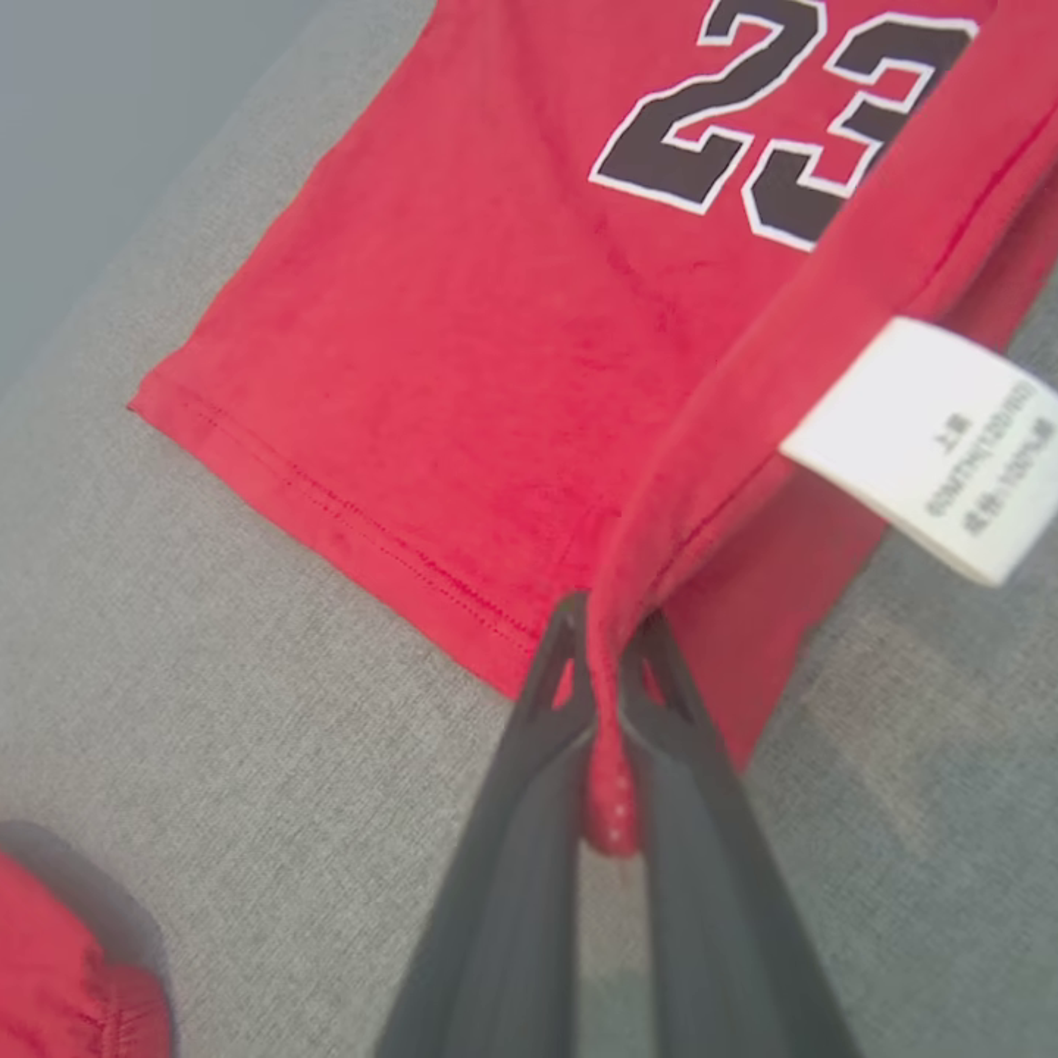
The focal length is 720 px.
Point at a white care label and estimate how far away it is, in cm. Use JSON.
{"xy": [944, 447], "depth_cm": 8.9}
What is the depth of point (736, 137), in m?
0.20
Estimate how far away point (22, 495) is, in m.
0.28
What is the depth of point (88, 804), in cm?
21.1
